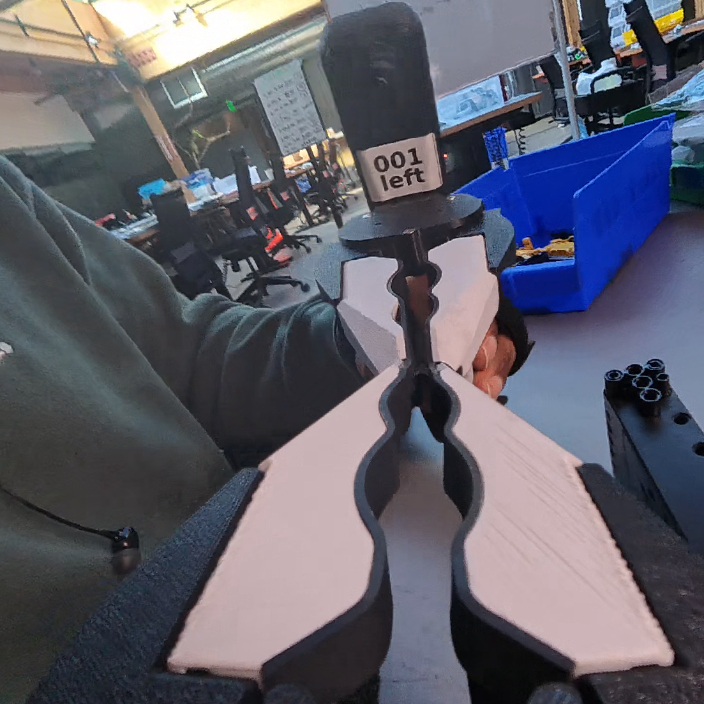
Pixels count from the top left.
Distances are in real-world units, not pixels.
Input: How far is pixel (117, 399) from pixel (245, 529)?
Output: Roughly 0.273 m.
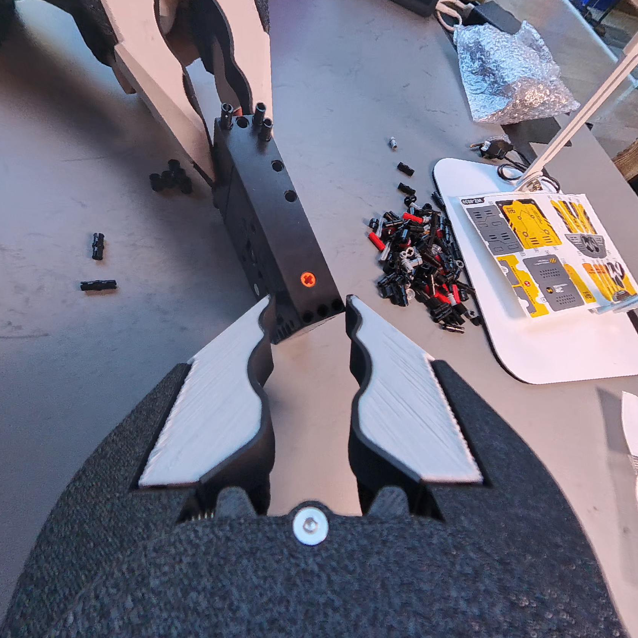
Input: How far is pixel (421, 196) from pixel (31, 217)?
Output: Roughly 0.284 m.
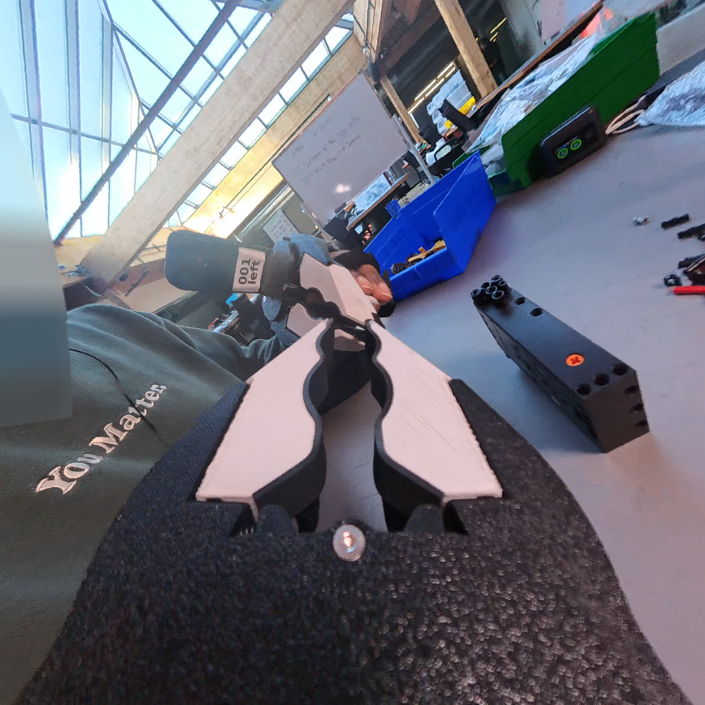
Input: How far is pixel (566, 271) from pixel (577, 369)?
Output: Roughly 0.208 m.
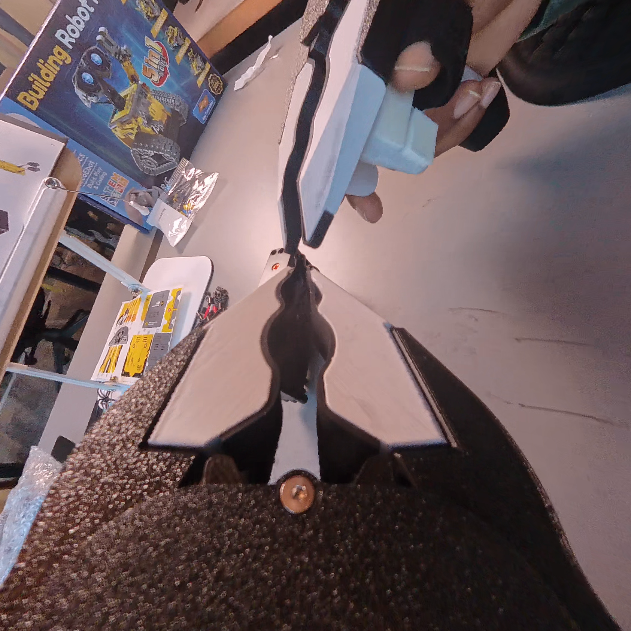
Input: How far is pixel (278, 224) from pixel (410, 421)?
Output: Roughly 0.300 m.
